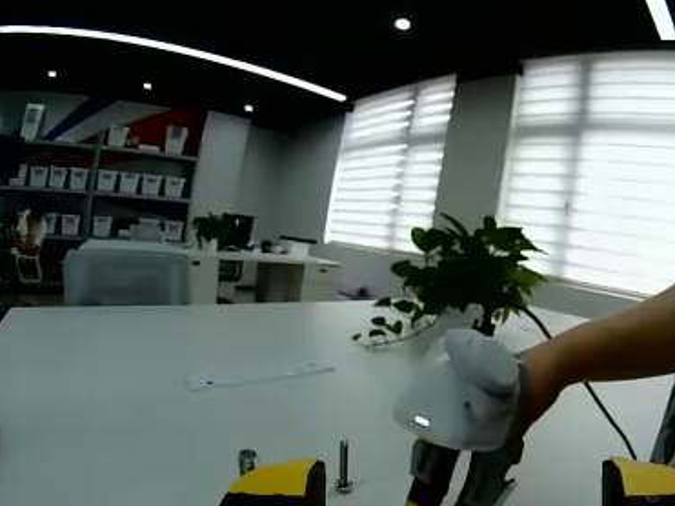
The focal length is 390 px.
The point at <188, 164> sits 3.53 m from the camera.
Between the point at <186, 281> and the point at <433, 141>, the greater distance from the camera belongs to the point at <433, 141>.
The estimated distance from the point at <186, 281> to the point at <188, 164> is 2.62 m.
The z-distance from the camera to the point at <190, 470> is 0.35 m.
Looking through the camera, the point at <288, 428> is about 0.49 m away.
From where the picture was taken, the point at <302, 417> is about 0.52 m away.
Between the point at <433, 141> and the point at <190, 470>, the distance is 2.90 m.
